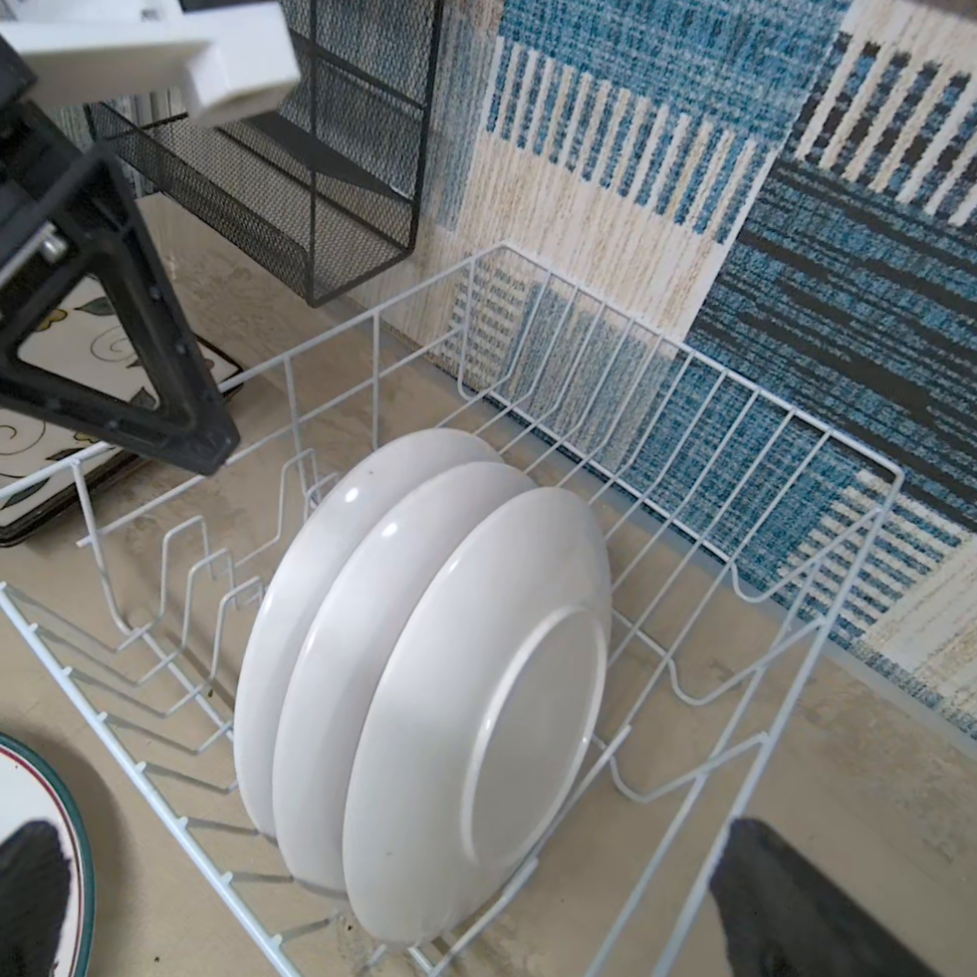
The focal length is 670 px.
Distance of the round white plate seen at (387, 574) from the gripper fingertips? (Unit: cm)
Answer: Something like 15 cm.
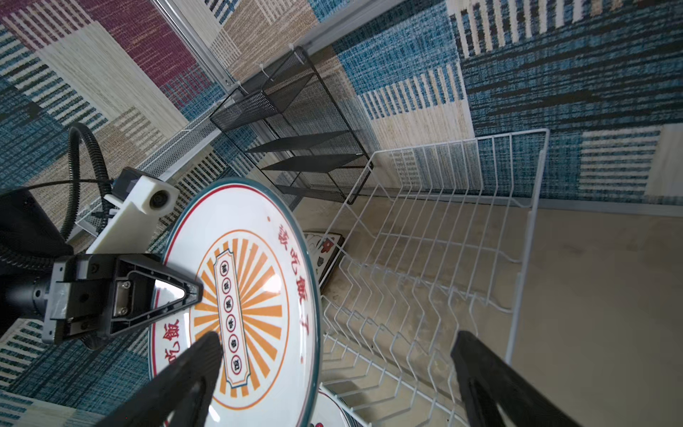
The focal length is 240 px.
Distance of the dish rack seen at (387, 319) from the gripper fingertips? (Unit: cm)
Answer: Something like 37 cm.
